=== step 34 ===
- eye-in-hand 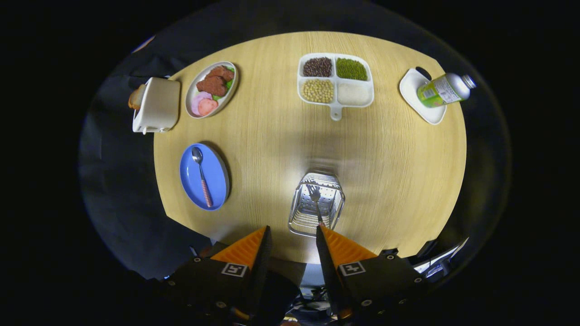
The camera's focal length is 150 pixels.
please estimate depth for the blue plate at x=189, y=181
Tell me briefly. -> Roughly 0.385 m from the viewpoint.
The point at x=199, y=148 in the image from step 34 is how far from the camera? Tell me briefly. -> Looks like 0.348 m.
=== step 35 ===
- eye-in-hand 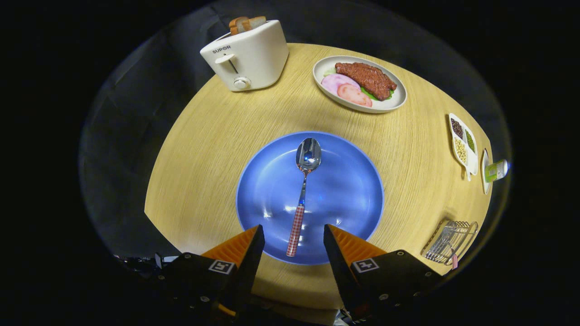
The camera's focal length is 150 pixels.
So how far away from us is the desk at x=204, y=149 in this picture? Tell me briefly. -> Estimated at 0.258 m.
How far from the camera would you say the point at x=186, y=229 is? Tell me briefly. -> Maybe 0.224 m.
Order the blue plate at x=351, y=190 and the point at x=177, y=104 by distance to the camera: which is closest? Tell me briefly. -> That's the blue plate at x=351, y=190.
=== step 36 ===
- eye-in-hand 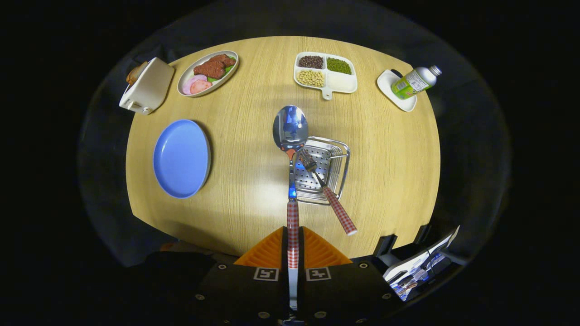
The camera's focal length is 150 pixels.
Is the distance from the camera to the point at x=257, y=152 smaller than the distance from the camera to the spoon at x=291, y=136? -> no
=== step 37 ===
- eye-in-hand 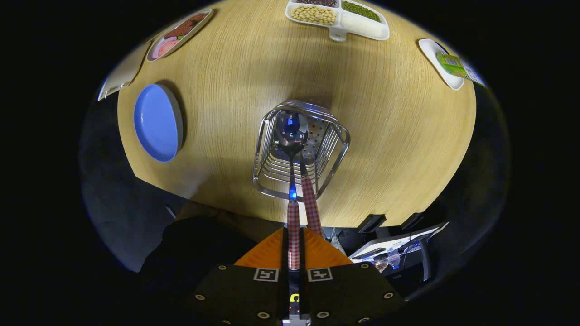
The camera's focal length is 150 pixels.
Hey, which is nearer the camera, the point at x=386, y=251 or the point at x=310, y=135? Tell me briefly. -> The point at x=310, y=135 is nearer.
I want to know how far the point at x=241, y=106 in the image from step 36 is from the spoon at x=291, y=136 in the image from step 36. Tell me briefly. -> Close to 0.224 m.
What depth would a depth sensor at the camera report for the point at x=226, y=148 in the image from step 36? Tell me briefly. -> That's 0.293 m.
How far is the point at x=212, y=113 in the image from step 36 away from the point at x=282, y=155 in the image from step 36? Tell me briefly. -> About 0.210 m apart.
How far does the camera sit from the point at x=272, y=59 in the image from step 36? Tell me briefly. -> That's 0.291 m.
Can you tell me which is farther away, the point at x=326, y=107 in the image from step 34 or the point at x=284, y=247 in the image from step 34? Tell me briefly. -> My answer is the point at x=284, y=247 in the image from step 34.
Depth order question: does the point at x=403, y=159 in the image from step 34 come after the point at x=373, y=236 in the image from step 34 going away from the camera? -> no
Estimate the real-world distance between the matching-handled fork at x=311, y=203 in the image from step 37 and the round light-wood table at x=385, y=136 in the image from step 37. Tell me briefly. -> I get 0.166 m.
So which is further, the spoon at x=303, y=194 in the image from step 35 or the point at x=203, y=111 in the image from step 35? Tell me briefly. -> The point at x=203, y=111 in the image from step 35 is more distant.
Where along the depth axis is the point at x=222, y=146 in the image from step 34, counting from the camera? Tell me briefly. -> Roughly 0.340 m from the viewpoint.
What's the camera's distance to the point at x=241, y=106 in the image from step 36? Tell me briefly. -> Roughly 0.292 m.
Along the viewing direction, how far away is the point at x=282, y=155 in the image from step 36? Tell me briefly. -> It's 0.291 m away.
